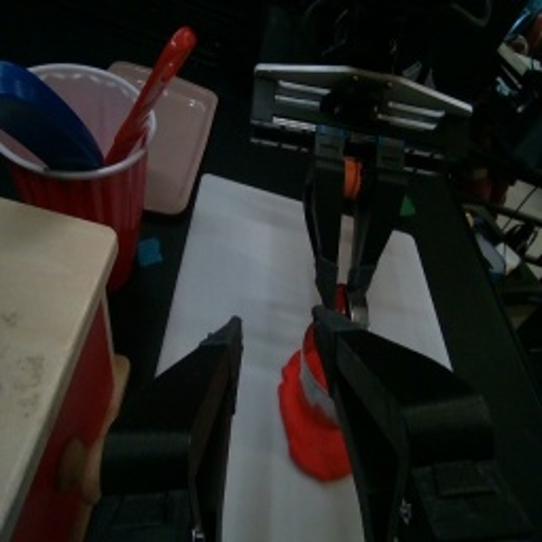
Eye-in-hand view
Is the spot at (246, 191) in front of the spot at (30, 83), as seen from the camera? no
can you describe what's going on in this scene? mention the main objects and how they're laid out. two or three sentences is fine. two black robot grippers are working over a white board on a dark table, with a flattened red doughy blob on the board and a red and grey item held above it. to the left there's a red cup holding a blue item and a red-handled one, with a pale pinkish tray behind it. a box with a pale wooden top and a red front sits at the lower left.
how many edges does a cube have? a cube has 12 edges.
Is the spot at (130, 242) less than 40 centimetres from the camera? yes
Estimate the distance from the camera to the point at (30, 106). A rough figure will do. roughly 14 centimetres
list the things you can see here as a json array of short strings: ["black robot grippers", "white board", "red doughy blob", "red cup", "blue item in the cup", "red-handled item in the cup", "pale pinkish tray", "box with pale wooden top and red front", "dark table"]
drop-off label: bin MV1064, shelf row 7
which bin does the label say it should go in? bin MV1064
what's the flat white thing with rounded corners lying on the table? a white board, like a cutting board
